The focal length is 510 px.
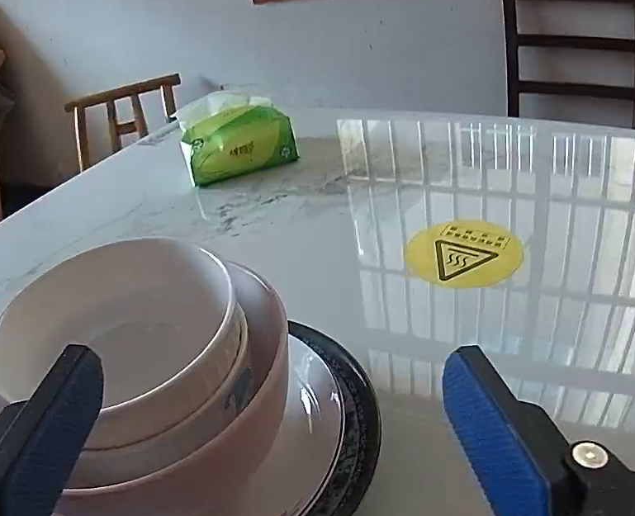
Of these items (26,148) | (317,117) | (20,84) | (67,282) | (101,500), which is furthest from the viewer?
(26,148)

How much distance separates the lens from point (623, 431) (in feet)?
0.78

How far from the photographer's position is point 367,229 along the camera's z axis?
0.46 metres

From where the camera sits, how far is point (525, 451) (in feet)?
0.26

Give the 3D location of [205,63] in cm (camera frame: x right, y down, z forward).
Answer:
(-35.3, -61.6, 150.8)

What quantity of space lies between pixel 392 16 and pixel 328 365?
112.6 cm

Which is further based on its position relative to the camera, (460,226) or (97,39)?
(97,39)

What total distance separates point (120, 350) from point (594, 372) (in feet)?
0.89

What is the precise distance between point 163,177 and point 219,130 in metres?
0.12

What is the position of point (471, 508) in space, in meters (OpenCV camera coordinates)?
(0.078, 0.125, 0.224)

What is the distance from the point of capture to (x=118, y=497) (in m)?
0.15

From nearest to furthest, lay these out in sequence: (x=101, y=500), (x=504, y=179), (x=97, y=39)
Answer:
(x=101, y=500), (x=504, y=179), (x=97, y=39)

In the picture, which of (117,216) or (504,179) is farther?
(117,216)

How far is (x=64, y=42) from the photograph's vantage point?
1734 millimetres

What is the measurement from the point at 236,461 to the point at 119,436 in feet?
0.14

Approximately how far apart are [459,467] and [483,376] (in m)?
0.17

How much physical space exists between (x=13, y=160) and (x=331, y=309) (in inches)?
104.25

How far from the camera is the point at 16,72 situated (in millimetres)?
1985

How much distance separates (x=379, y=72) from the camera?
1268 mm

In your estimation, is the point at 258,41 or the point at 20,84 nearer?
the point at 258,41

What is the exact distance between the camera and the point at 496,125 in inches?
24.70

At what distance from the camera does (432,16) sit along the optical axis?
1.12m

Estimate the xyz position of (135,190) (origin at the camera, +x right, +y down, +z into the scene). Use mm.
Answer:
(-239, -88, 636)
